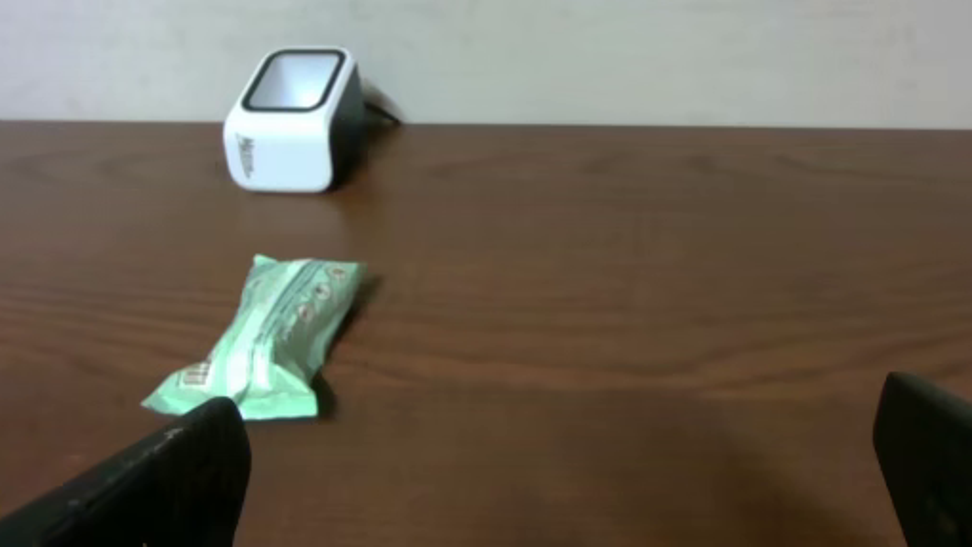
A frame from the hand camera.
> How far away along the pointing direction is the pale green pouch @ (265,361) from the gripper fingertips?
It's 6.2 in.
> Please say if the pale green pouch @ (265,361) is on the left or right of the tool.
left
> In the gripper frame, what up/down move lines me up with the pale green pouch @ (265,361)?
Move the gripper 4.2 in down.
